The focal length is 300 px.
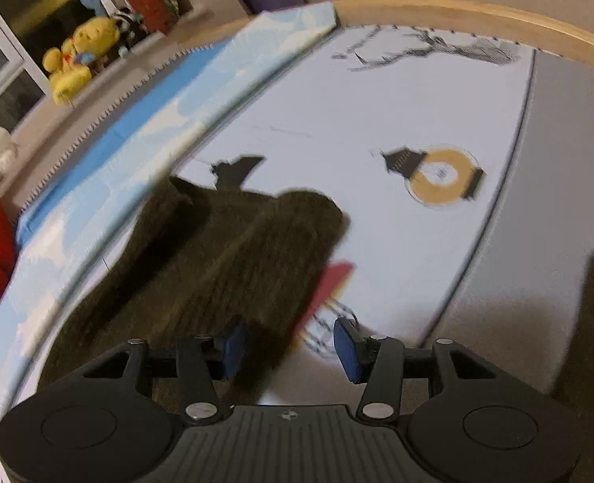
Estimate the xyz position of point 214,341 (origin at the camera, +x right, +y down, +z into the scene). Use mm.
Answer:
(-29, 35, 99)

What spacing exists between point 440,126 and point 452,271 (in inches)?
5.45

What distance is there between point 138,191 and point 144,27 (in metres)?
1.021

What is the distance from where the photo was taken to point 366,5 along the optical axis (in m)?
0.380

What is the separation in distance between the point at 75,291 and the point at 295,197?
0.311 meters

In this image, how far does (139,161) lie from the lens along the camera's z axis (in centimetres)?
41.6

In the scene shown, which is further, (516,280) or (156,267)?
(156,267)

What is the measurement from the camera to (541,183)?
6.24 inches

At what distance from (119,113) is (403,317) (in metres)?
0.922

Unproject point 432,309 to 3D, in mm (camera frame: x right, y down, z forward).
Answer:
(75, 37, 150)

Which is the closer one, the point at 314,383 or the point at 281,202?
the point at 314,383

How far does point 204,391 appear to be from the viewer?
0.063 meters

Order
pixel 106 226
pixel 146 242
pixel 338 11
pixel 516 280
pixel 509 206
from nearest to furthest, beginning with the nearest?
pixel 516 280
pixel 509 206
pixel 146 242
pixel 106 226
pixel 338 11

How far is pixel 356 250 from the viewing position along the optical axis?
0.189m

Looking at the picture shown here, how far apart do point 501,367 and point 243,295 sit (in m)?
0.144

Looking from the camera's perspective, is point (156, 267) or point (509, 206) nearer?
point (509, 206)

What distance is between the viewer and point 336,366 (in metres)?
0.153

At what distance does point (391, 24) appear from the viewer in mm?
379

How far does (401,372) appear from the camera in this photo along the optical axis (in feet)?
0.236

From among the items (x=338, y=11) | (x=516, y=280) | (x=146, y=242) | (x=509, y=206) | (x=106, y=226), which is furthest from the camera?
(x=338, y=11)

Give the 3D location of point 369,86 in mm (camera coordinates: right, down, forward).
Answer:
(81, -173, 294)

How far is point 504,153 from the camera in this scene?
0.605ft

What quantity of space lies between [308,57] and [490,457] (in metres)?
0.490
